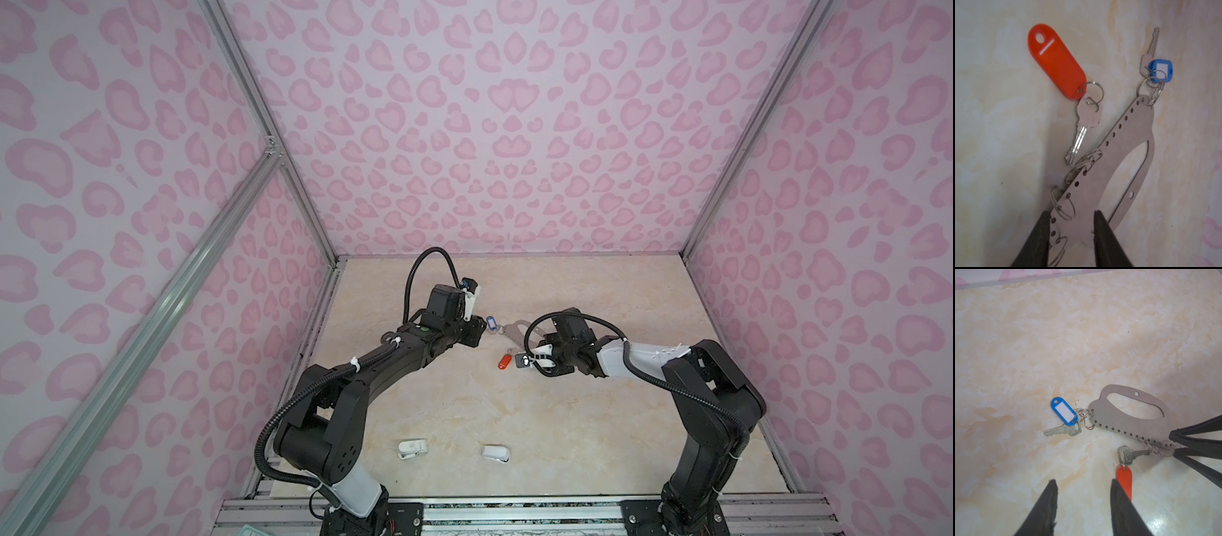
The up/down offset of the red tag located at (x=1055, y=60) from the tool axis, in the gripper's own frame, is 3.3 inches up.
Depth-wise, along the approach, the red tag located at (x=1055, y=60) lies in front of the fingers by 1.6 inches.
The side-to-side move that centers the gripper on the red tag located at (x=1055, y=60) is 0.3 inches to the left.
